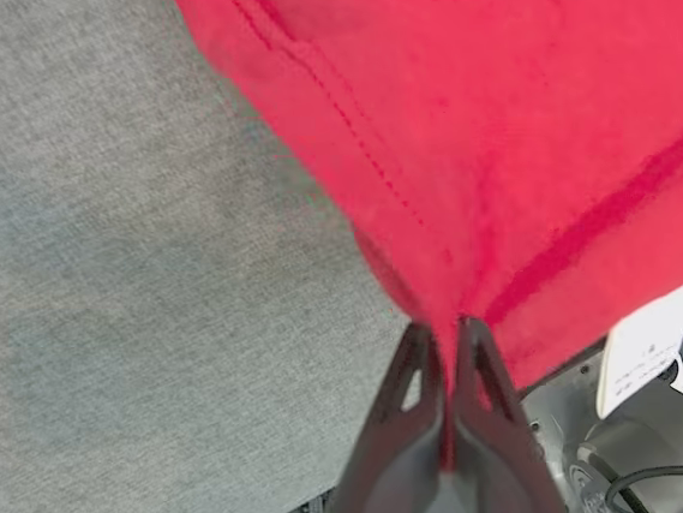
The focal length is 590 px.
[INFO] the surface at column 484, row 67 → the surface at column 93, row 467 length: 170 millimeters
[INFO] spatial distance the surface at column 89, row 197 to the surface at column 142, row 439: 77 millimeters
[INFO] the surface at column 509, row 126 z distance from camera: 173 millimeters
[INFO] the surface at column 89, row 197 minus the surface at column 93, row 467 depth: -28 millimeters
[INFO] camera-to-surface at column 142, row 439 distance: 191 millimeters
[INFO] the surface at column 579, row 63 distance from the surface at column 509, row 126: 30 millimeters
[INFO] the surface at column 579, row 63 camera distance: 173 millimeters
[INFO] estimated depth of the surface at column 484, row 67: 169 millimeters
